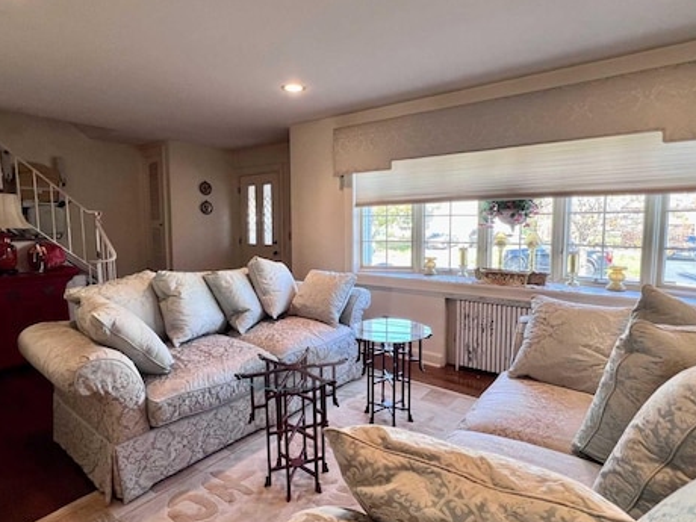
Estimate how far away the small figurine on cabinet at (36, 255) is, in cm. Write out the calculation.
Edges: (37, 241), (37, 272)
Real size ≈ 29.5 cm
Size in the image = 272 − 241 = 31 px
Focal length ≈ 400 px
Distance = focal length × real size ÷ size in the image = 400 × 29.5 ÷ 31 = 380.6 cm
